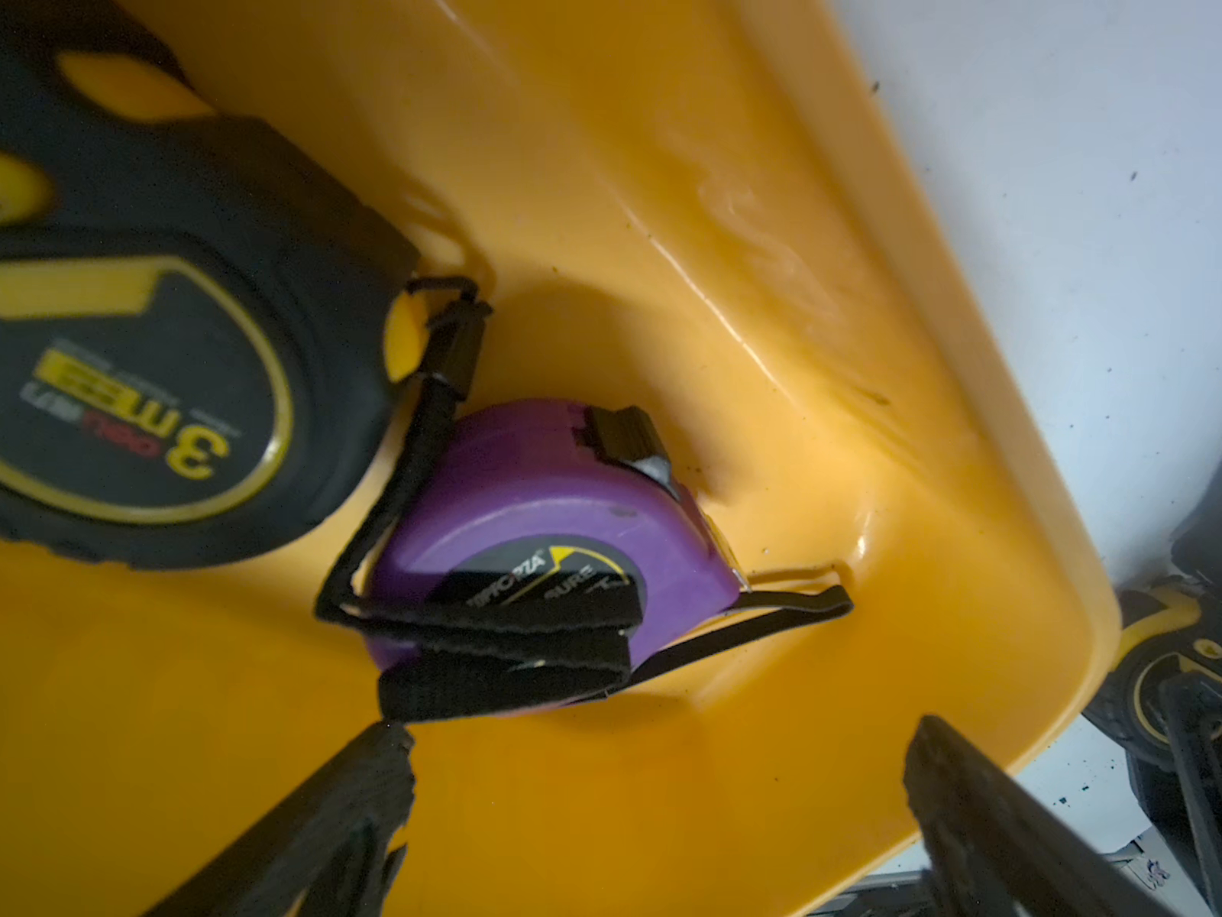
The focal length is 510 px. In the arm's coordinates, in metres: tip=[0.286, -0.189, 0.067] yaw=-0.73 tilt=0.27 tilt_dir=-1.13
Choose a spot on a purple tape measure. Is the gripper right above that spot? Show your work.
Purple tape measure: at (553, 562)
Spot straight below the gripper: (636, 643)
Gap right in the image ≈ -0.016 m
Gap up in the image ≈ 0.025 m
Image right, in the arm's axes = (cos(yaw), sin(yaw)) = (cos(-0.73), sin(-0.73)) = (0.745, -0.667)
Image up, in the arm's axes = (-sin(yaw), cos(yaw)) = (0.667, 0.745)
Move = gap right * image right + gap up * image up = -0.016 * (0.745, -0.667) + 0.025 * (0.667, 0.745) = (0.005, 0.029) m
New position = tip + move = (0.286, -0.189) + (0.005, 0.029) = (0.291, -0.160) m
Length of the move = sqrt(0.005^2 + 0.029^2) = 0.029 m
Lined up (within 0.02 m)? 0.029 >= 0.02, so no
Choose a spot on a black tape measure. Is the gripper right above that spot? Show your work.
Black tape measure: at (171, 281)
Spot straight below the gripper: (636, 643)
Gap right in the image ≈ -0.054 m
Gap up in the image ≈ 0.078 m
Image right, in the arm's axes = (cos(yaw), sin(yaw)) = (cos(-0.73), sin(-0.73)) = (0.745, -0.667)
Image up, in the arm's axes = (-sin(yaw), cos(yaw)) = (0.667, 0.745)
Move = gap right * image right + gap up * image up = -0.054 * (0.745, -0.667) + 0.078 * (0.667, 0.745) = (0.012, 0.094) m
New position = tip + move = (0.286, -0.189) + (0.012, 0.094) = (0.298, -0.095) m
Length of the move = sqrt(0.012^2 + 0.094^2) = 0.095 m
Lined up (within 0.02 m)? 0.095 >= 0.02, so no
